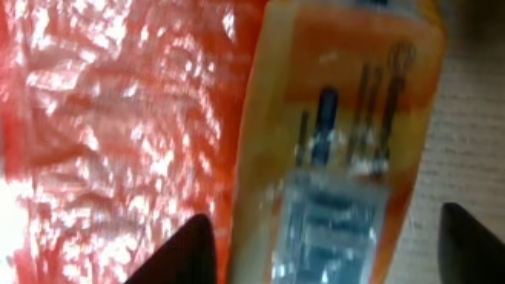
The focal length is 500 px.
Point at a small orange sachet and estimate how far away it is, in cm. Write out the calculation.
Position in the image: (341, 151)
Edge pixels: (243, 136), (416, 172)
Apparent size = √((416 − 243)² + (172 − 136)²) = 177 px
True size ≈ 2.6 cm
Depth = focal length × true size ÷ apparent size = 500 × 2.6 ÷ 177 = 7.3 cm
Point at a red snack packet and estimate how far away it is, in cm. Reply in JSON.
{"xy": [89, 57], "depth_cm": 9.4}
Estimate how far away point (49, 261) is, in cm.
11.3
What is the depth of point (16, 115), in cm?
10.0
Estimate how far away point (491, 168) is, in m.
0.129
